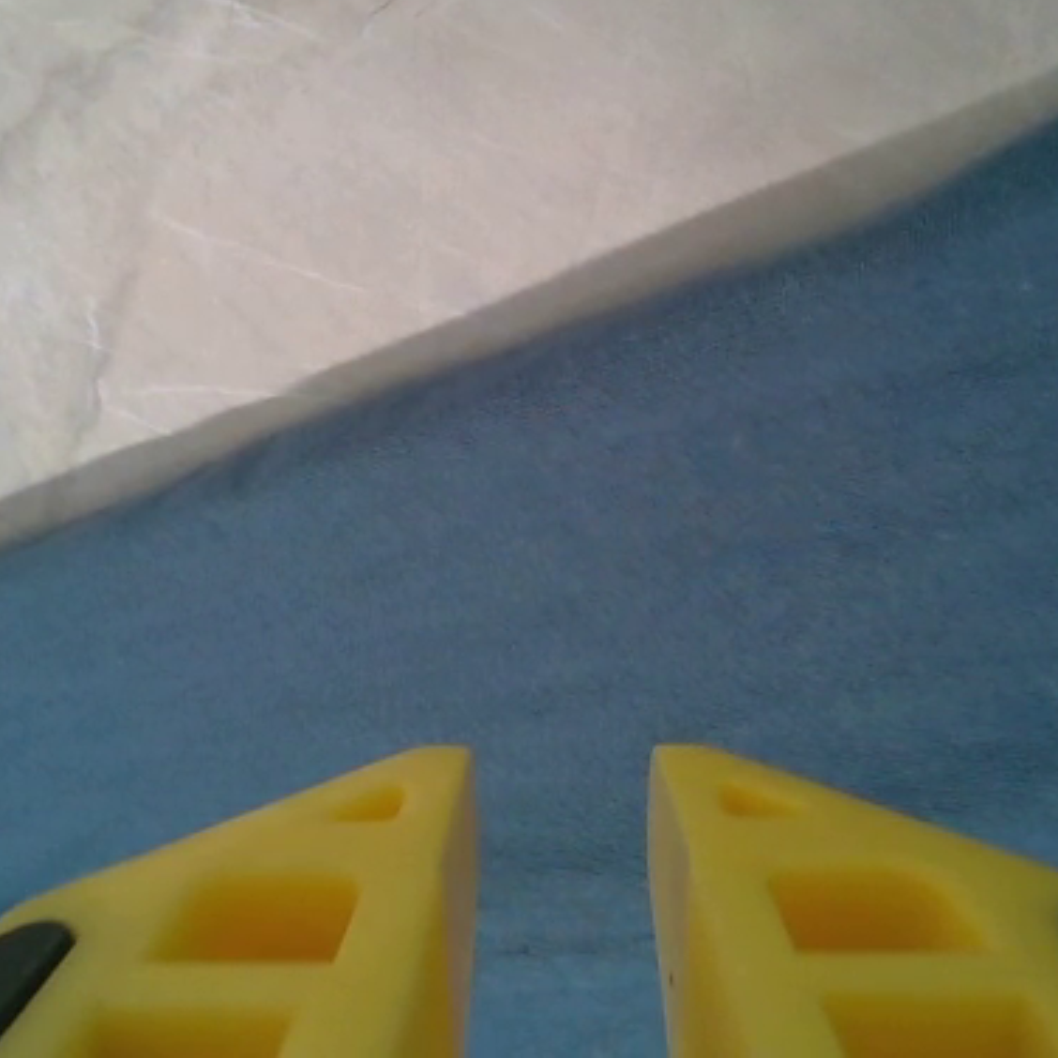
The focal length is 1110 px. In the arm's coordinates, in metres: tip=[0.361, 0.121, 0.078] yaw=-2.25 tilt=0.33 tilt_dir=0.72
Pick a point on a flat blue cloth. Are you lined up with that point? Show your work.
Flat blue cloth: at (921, 524)
Where the gripper would land: (710, 461)
Offset right in the picture ~ 0.027 m
Offset up in the picture ~ -0.005 m
Picture right, in the arm's axes = (cos(yaw), sin(yaw)) = (cos(-2.25), sin(-2.25)) = (-0.628, -0.778)
Picture up, in the arm's axes = (-sin(yaw), cos(yaw)) = (0.778, -0.628)
Move = offset right * picture right + offset up * picture up = 0.027 * (-0.628, -0.778) + (-0.005) * (0.778, -0.628) = (-0.021, -0.018) m
Goal = tip + move = (0.361, 0.121) + (-0.021, -0.018) = (0.340, 0.103) m
Length of the move = sqrt((-0.021)**2 + (-0.018)**2) = 0.028 m
Lined up (within 0.02 m)? 0.028 >= 0.02, so no
